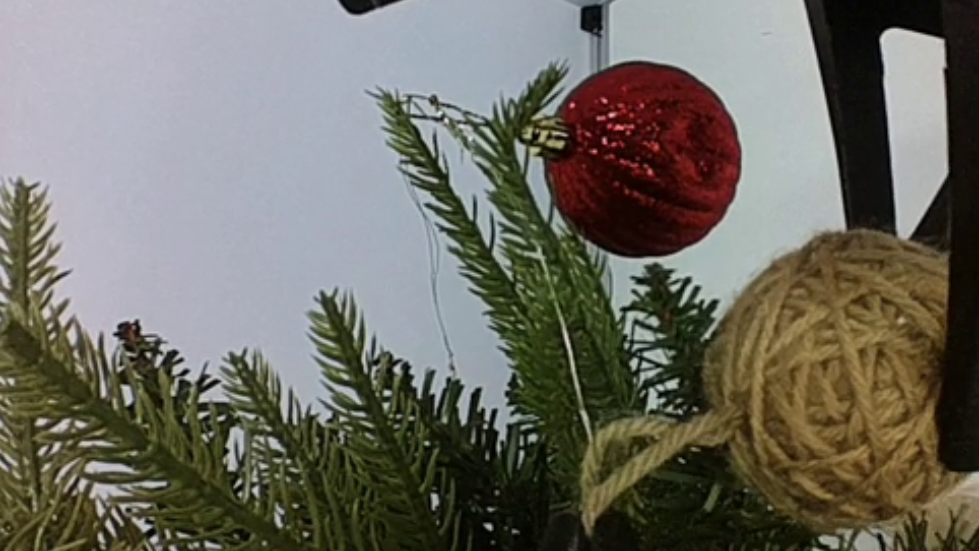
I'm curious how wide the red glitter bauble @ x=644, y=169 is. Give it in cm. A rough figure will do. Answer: 5 centimeters
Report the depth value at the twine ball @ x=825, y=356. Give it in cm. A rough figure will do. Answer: 9 centimeters
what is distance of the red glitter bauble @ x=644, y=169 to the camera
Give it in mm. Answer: 190 millimeters
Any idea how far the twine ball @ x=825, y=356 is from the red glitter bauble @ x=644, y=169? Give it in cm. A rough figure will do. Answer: 10 centimeters
